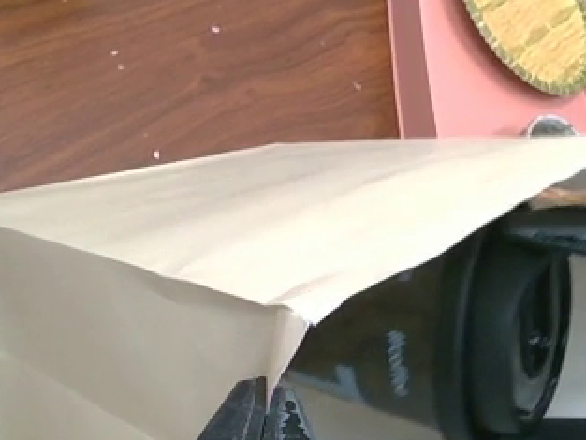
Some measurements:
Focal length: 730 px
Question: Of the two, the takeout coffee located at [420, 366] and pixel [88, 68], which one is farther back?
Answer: pixel [88, 68]

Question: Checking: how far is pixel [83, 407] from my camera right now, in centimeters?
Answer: 21.8

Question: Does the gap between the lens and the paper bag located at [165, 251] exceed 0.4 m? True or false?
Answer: false

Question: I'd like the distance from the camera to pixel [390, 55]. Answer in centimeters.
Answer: 61.6

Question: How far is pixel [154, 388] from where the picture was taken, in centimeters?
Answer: 18.0

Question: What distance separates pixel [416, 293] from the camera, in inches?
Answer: 8.5

